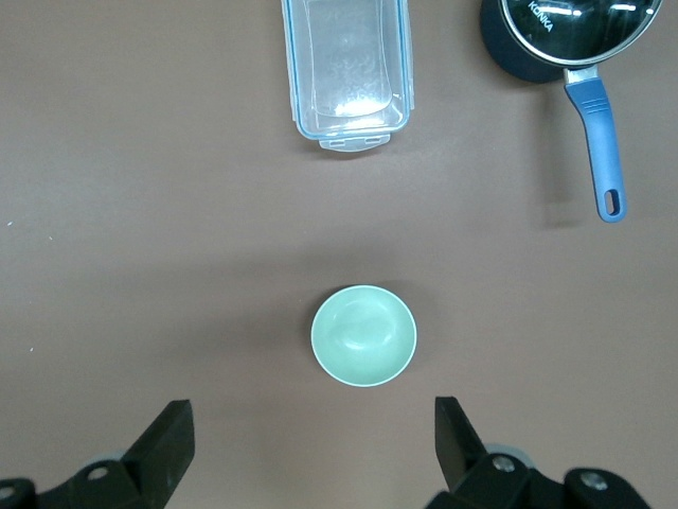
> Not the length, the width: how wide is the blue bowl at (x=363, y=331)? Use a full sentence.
The estimated width of the blue bowl at (x=363, y=331) is 13.6 centimeters.
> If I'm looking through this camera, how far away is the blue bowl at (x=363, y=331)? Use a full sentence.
In this image, the depth of the blue bowl at (x=363, y=331) is roughly 56.7 centimeters.
